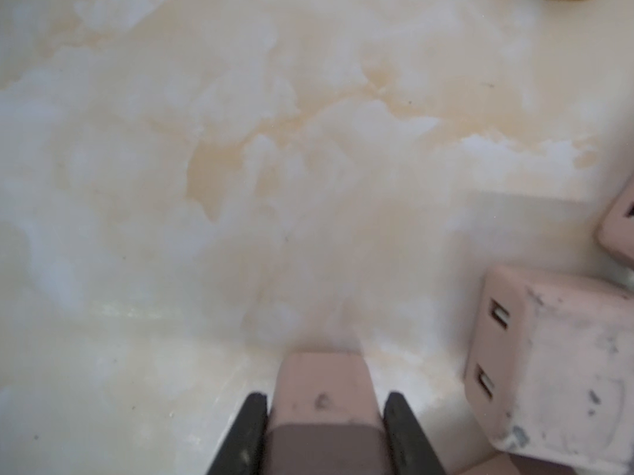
distance camera to the plug @ (x=324, y=430) - 0.084 m.
depth reading for the point at (x=468, y=106) - 0.107 m.
camera depth of the point at (x=480, y=112) - 0.108 m.
the point at (x=73, y=220) camera range - 0.113 m.
distance between the point at (x=480, y=112) and the point at (x=7, y=346) - 0.149 m.
the point at (x=265, y=268) distance to camera - 0.116 m.
